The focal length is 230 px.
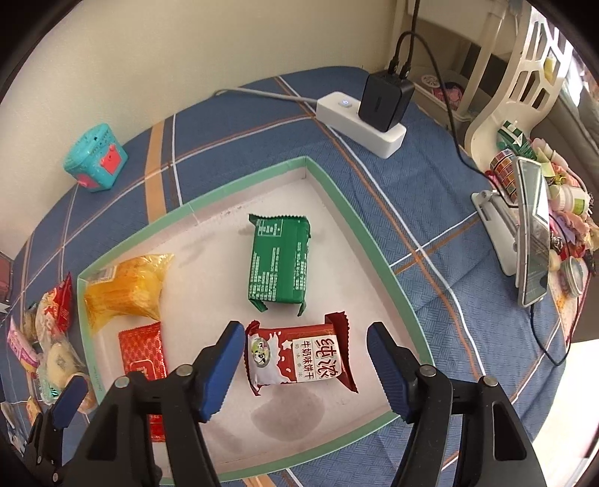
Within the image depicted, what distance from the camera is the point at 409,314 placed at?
0.156 meters

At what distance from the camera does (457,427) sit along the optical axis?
0.139 m

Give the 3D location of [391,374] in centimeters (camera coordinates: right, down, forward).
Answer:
(3.4, 4.3, 7.8)

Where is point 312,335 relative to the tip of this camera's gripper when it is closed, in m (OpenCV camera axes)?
(0.005, 0.012, 0.021)

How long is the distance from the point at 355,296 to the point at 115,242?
10.71 inches

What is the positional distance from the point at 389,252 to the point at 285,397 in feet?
0.500

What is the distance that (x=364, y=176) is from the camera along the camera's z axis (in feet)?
0.748

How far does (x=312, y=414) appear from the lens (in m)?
0.153

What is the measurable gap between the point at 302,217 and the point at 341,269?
54mm

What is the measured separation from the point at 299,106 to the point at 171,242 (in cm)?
25.0

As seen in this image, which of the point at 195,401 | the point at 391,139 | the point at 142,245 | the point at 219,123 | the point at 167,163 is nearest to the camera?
the point at 195,401

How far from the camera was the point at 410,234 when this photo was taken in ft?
0.671

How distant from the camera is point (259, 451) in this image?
0.141 m

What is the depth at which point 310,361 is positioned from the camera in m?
0.145

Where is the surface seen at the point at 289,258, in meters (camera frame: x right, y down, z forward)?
(-0.010, -0.004, 0.167)

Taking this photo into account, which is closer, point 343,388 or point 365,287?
point 343,388

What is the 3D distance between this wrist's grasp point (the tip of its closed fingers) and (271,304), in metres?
0.060

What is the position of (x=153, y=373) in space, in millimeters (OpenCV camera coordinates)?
(-130, 94, 152)

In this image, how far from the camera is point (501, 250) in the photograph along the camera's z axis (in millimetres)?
194

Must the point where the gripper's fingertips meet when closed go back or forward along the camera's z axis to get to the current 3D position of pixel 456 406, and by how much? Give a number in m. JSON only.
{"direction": "back", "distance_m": 0.071}

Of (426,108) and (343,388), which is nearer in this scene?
(343,388)

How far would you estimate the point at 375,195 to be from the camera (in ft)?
0.721

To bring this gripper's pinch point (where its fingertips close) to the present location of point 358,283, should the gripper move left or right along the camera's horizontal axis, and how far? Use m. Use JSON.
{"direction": "right", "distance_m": 0.045}

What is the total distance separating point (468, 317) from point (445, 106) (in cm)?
36.8

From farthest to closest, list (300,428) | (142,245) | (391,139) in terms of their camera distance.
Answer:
(391,139), (142,245), (300,428)

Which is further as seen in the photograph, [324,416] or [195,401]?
[324,416]

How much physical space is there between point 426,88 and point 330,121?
0.341 m
